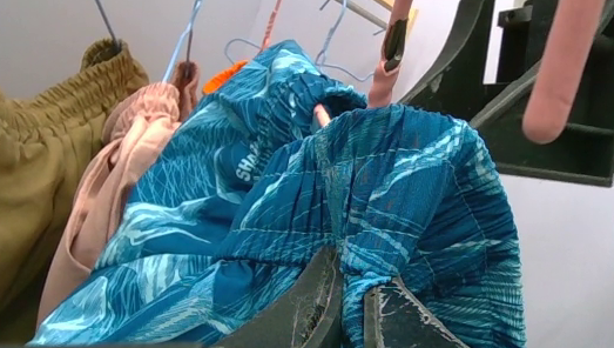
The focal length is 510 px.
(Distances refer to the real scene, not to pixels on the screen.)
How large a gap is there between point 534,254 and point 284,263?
2.320 ft

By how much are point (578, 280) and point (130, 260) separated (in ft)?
2.392

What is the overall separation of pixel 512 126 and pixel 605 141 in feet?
0.160

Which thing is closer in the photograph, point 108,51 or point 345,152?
point 345,152

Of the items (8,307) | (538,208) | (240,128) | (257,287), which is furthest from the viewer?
(538,208)

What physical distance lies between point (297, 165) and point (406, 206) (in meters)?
0.044

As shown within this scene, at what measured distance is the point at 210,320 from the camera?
0.472ft

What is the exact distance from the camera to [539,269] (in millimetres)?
742

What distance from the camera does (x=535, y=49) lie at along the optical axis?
0.248 meters

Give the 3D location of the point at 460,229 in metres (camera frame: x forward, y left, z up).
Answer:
(0.128, -0.040, -0.015)

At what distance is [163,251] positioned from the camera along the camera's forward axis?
174 mm

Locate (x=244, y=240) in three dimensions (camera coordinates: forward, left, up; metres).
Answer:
(0.152, 0.017, -0.019)

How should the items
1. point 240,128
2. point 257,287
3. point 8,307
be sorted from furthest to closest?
point 8,307 > point 240,128 > point 257,287

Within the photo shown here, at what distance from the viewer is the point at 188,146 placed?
0.660 ft

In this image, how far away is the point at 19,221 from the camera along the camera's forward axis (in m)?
0.374

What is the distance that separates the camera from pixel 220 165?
0.636ft

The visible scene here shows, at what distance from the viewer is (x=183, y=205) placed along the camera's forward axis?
189 millimetres

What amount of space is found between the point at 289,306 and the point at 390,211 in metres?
0.036

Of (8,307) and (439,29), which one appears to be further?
(439,29)

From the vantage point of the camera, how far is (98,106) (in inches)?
19.35

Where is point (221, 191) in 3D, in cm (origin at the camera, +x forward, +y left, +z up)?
(19.0, 3.0, -0.6)

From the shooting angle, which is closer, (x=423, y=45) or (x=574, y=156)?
(x=574, y=156)
